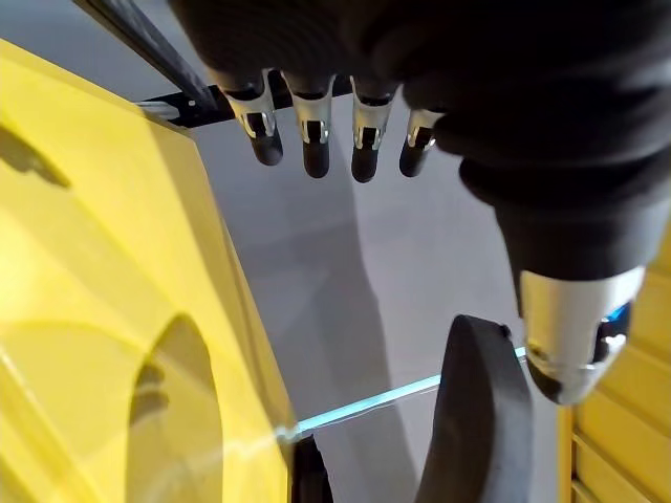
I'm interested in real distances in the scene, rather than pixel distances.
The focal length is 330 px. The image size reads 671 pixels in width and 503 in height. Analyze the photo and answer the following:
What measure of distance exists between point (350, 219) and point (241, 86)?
65.6 cm

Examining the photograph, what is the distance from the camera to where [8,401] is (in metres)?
0.092

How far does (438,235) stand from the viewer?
0.825 metres

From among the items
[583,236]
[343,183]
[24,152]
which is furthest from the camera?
[343,183]

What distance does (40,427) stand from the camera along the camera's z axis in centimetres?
10.0

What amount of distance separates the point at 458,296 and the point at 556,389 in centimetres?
85.2

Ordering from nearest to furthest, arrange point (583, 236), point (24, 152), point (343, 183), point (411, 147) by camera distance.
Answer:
point (583, 236)
point (24, 152)
point (411, 147)
point (343, 183)

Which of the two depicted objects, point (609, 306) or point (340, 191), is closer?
point (609, 306)

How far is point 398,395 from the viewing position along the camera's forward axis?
95.8cm

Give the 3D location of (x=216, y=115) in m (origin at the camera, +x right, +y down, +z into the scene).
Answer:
(-0.165, -0.203, 0.432)

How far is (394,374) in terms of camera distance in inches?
36.85

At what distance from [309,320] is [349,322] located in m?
0.105

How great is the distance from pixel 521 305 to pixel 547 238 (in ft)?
0.143

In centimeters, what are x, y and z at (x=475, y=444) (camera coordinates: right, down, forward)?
(5.8, 7.6, 14.3)

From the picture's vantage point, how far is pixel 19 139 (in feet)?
0.407

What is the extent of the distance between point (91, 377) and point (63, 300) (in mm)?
31

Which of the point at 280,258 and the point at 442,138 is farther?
the point at 280,258

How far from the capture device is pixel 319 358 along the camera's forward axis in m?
0.868

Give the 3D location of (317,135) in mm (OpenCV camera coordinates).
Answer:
(-13, -70, 170)

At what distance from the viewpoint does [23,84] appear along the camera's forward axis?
0.137m

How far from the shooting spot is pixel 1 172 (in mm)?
111

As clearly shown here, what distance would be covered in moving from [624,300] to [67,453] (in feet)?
0.519

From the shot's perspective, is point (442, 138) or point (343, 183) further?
point (343, 183)
